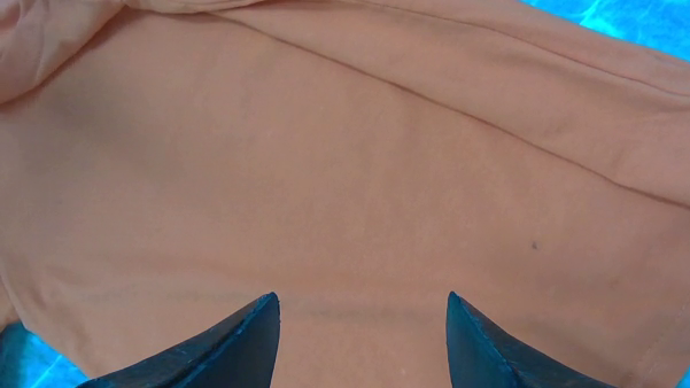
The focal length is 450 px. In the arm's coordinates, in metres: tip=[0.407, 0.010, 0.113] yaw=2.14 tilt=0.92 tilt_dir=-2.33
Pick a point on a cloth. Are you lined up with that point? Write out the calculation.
Cloth: at (361, 148)
Spot straight below the gripper: (423, 285)
Offset right in the image ≈ -0.036 m
Offset up in the image ≈ 0.076 m
Image right, in the arm's axes = (cos(yaw), sin(yaw)) = (cos(2.14), sin(2.14)) = (-0.539, 0.842)
Image up, in the arm's axes = (-sin(yaw), cos(yaw)) = (-0.842, -0.539)
Move = offset right * image right + offset up * image up = -0.036 * (-0.539, 0.842) + 0.076 * (-0.842, -0.539) = (-0.045, -0.071) m
Goal = tip + move = (0.407, 0.010) + (-0.045, -0.071) = (0.362, -0.061) m
Length of the move = sqrt((-0.045)^2 + (-0.071)^2) = 0.084 m
Lined up (within 0.02 m)? 0.084 >= 0.02, so no
